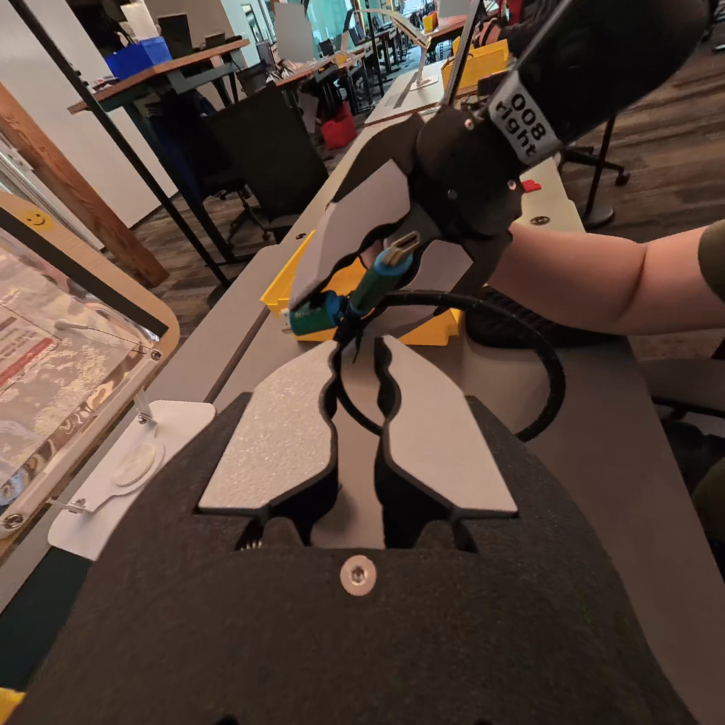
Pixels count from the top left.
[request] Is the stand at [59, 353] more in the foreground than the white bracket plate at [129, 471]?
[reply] yep
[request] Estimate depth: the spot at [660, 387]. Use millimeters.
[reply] ~431 millimeters
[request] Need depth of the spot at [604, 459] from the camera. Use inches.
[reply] ~11.6 inches
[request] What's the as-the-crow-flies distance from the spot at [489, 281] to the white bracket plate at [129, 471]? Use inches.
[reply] ~21.2 inches
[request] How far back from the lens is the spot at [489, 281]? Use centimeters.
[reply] ~32.6 centimeters
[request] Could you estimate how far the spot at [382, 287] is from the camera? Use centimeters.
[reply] ~12.3 centimeters
